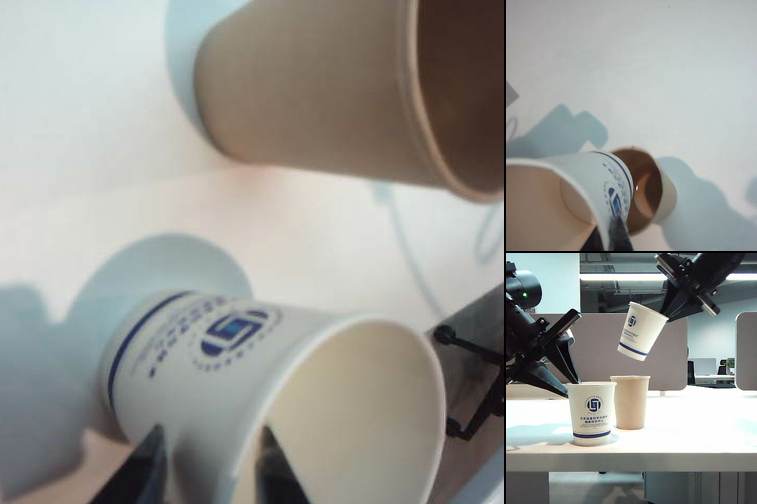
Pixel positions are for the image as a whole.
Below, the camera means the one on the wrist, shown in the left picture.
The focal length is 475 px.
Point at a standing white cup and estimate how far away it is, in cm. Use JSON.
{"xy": [271, 389], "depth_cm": 9.3}
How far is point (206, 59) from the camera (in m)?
0.157
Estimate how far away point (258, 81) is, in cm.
13.2
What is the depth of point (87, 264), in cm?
15.0
